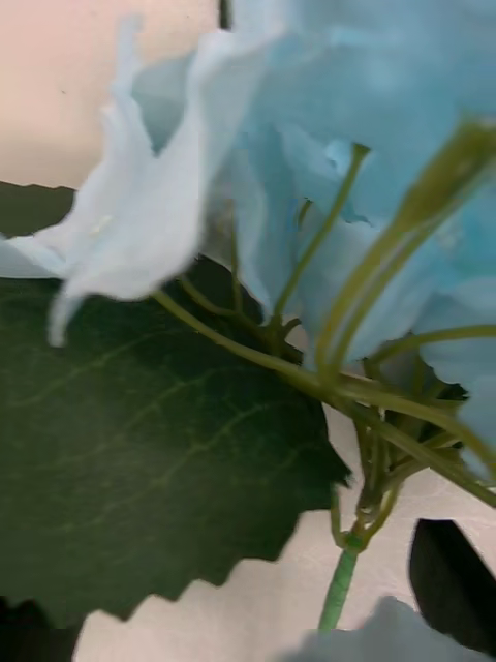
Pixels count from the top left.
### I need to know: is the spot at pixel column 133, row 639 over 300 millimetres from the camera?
no

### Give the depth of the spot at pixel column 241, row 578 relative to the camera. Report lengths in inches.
5.4 inches

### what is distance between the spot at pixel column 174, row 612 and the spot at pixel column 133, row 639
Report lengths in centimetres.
2.2 centimetres

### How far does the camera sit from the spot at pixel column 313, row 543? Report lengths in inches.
5.2 inches

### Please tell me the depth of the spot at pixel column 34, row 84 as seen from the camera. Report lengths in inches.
3.9 inches

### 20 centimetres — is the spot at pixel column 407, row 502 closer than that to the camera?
yes

